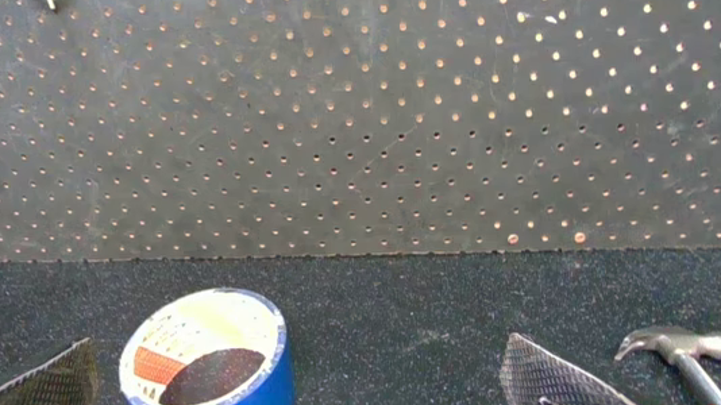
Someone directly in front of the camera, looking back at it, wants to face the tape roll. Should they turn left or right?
right

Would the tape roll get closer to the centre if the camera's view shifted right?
no

